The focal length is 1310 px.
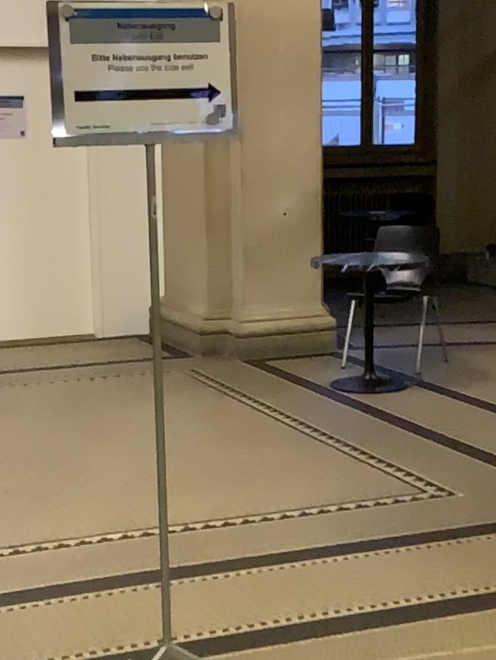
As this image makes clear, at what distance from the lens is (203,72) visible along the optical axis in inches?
122

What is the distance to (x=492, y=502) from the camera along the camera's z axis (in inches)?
193

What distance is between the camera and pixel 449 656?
3.57 metres

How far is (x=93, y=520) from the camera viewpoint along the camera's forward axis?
4785 mm

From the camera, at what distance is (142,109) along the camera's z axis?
3074 millimetres

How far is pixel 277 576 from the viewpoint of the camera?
420 cm

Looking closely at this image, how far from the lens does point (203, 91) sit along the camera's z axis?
10.2 ft

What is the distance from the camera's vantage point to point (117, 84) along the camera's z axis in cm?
304
